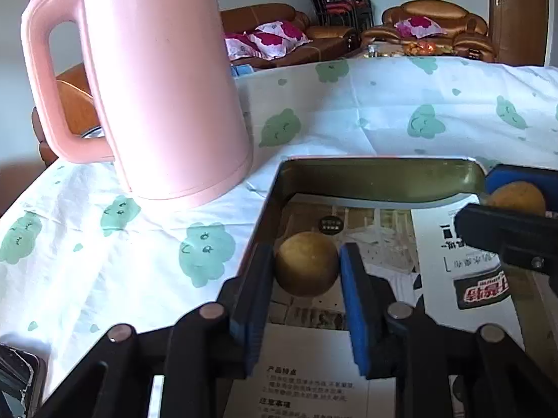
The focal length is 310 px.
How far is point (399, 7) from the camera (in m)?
3.416
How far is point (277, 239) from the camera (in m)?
0.218
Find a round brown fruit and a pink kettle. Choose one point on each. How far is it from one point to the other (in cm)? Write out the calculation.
Round brown fruit: at (308, 267), depth: about 10.9 cm
Pink kettle: at (145, 13), depth: about 18.0 cm
Gap across the image: about 19.2 cm
Depth gap = 18.0 - 10.9 = 7.1 cm
Straight-line distance = sqrt(gap across the image^2 + depth gap^2) = sqrt(19.2^2 + 7.1^2) = 20.5 cm
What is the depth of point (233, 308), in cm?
8.0
